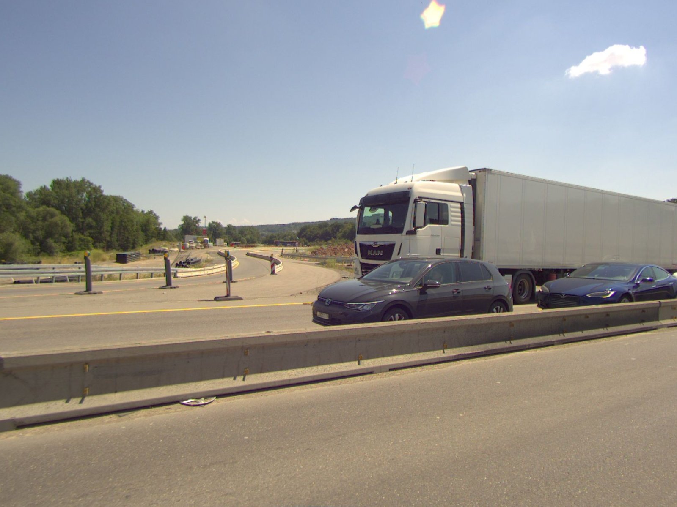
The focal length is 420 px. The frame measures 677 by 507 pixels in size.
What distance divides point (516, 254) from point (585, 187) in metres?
4.55

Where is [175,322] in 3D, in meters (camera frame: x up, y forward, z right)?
(-1.33, 8.22, -3.28)

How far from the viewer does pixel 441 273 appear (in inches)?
320

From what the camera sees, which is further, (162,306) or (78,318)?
(162,306)

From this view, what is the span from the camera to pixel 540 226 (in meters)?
14.1

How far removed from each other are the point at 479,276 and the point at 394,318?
3.33m

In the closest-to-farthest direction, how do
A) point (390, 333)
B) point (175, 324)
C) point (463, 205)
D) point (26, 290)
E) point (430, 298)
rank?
1. point (390, 333)
2. point (430, 298)
3. point (175, 324)
4. point (463, 205)
5. point (26, 290)

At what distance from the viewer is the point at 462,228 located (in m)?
12.1

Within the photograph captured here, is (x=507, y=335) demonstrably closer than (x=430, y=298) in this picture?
Yes

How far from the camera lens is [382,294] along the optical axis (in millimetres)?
6857

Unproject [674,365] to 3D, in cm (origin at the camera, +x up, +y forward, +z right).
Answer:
(-149, 601, 465)

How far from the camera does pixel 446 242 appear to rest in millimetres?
11832

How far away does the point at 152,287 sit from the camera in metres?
16.6

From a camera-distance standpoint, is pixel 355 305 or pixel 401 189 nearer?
pixel 355 305

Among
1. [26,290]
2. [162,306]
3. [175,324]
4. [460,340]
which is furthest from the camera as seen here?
[26,290]

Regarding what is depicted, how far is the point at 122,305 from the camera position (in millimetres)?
10276

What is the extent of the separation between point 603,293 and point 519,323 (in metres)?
4.51

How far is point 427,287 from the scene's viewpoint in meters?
7.30

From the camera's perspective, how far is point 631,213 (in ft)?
57.4

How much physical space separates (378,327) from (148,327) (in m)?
4.54

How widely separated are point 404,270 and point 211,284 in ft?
37.0

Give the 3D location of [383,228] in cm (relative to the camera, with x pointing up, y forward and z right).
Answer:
(69, 1184, 126)

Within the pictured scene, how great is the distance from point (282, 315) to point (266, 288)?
6746 millimetres
